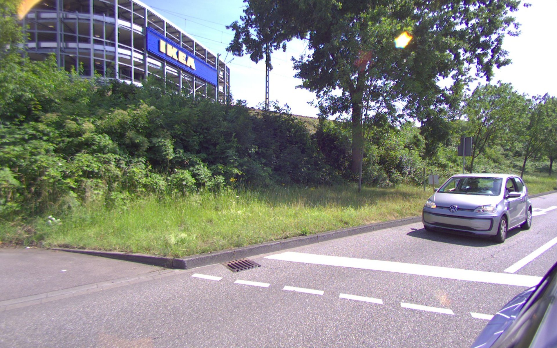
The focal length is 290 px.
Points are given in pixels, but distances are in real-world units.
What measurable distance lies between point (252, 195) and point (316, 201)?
7.57ft

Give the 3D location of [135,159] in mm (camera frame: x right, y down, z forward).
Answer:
(-4089, -327, 8448)

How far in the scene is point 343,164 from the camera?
20423 mm

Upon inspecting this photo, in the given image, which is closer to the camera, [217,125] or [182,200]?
[182,200]

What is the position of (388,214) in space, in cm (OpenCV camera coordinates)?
(344, 129, 877)

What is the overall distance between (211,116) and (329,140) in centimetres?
1237

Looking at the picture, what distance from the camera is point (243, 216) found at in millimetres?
7712

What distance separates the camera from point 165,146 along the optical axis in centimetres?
910

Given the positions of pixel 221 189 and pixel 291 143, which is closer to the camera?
pixel 221 189

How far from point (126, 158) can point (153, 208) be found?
7.40 feet

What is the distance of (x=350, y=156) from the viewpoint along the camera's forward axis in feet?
67.8

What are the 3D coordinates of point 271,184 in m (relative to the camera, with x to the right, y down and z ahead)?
(-0.14, 0.56, 11.91)

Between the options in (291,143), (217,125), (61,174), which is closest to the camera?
(61,174)

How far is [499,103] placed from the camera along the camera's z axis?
2189 cm

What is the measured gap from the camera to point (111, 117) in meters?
9.74

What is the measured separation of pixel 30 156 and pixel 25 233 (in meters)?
2.72

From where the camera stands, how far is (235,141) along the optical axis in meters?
11.6

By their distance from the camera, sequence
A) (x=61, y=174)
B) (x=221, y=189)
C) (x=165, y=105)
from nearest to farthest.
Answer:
(x=61, y=174) < (x=221, y=189) < (x=165, y=105)

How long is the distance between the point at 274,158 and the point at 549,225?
9.45 metres

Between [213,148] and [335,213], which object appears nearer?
[335,213]

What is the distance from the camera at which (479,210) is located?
20.2ft

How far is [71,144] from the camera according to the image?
804 centimetres

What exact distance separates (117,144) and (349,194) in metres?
9.14
